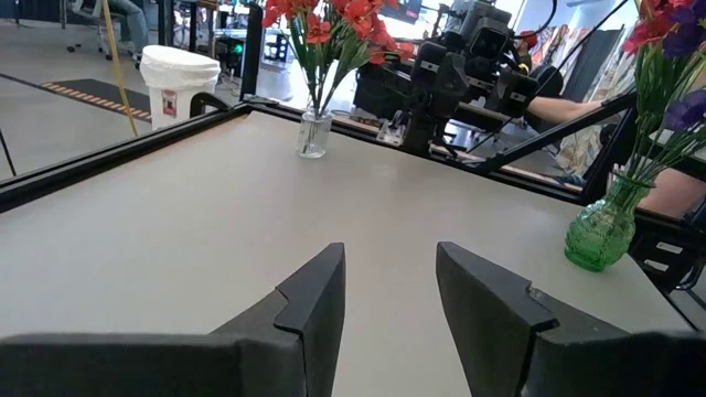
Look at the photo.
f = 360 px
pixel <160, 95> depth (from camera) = 2311 mm
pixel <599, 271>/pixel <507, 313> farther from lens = pixel <599, 271>
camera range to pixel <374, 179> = 587 mm
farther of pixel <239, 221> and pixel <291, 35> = pixel <291, 35>
